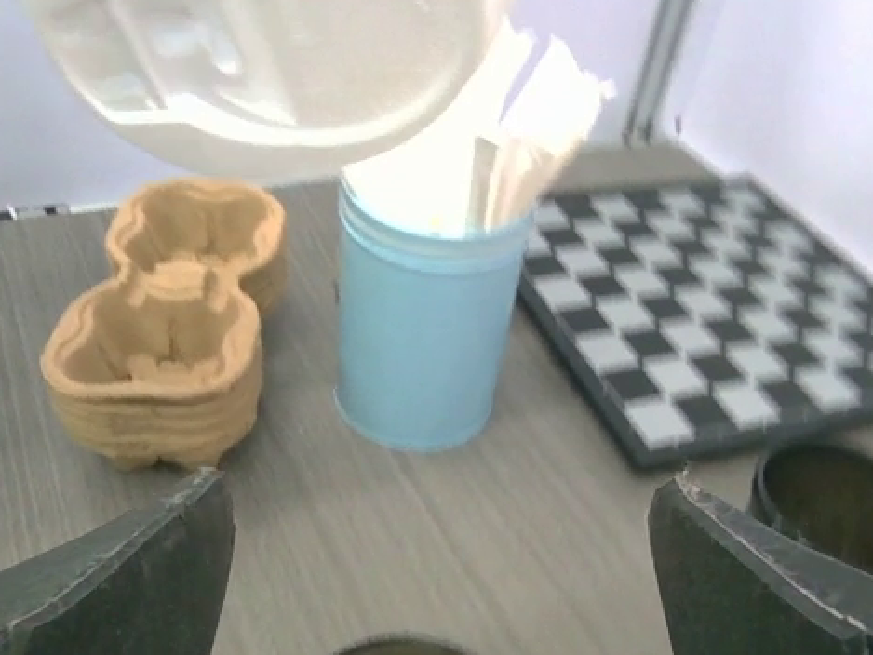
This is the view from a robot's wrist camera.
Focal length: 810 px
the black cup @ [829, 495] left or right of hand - right
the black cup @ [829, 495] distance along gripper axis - 5.9 in
